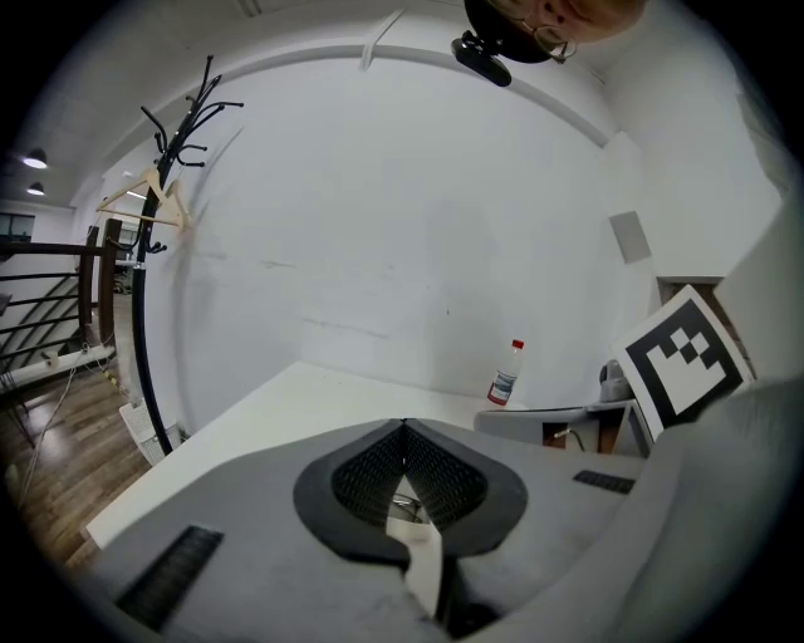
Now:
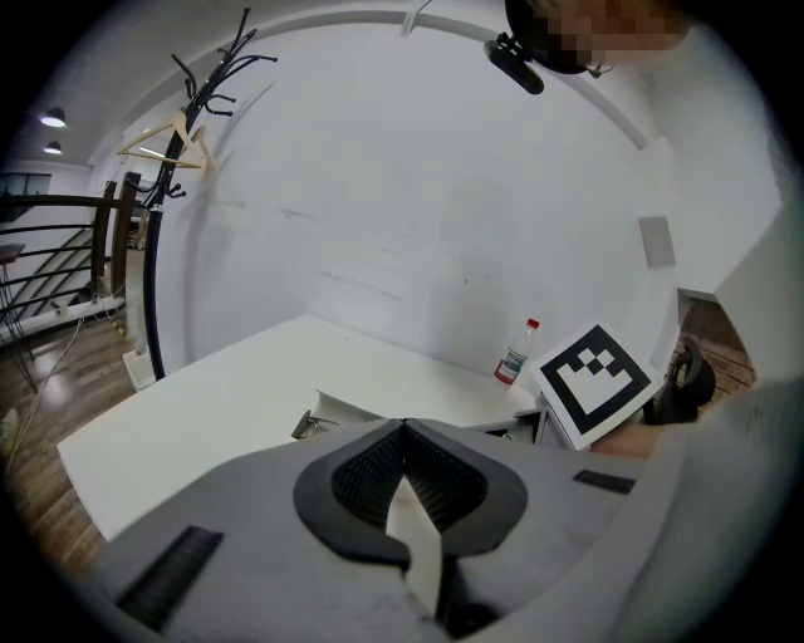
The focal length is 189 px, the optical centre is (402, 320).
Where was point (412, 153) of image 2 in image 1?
[383, 194]
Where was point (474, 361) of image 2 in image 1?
[466, 386]
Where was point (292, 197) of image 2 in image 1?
[271, 247]
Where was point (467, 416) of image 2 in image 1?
hidden
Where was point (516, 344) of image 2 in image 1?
[505, 366]
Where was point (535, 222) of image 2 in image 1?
[508, 245]
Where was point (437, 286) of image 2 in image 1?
[421, 321]
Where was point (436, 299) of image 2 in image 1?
[422, 333]
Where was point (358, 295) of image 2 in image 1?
[346, 339]
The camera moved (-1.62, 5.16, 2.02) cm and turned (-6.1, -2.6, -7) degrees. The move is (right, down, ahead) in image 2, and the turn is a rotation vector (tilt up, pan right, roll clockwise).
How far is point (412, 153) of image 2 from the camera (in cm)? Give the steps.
In image 1: (383, 194)
Lens distortion: too large to triangulate
Depth ≈ 47.0 cm
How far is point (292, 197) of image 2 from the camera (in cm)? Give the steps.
In image 1: (271, 247)
Lens distortion: too large to triangulate
Depth ≈ 50.9 cm
